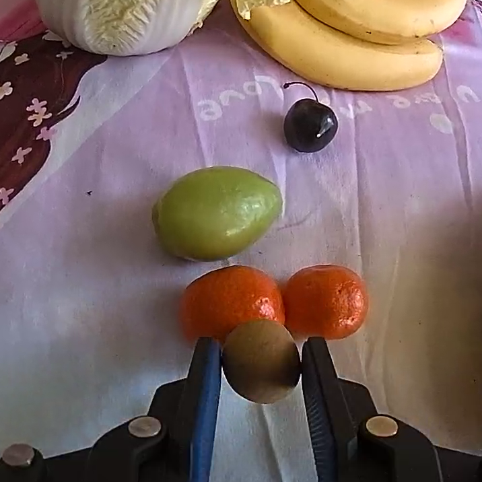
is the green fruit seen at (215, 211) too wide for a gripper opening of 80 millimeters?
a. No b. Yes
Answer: a
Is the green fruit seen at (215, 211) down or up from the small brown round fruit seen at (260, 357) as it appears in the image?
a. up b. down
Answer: a
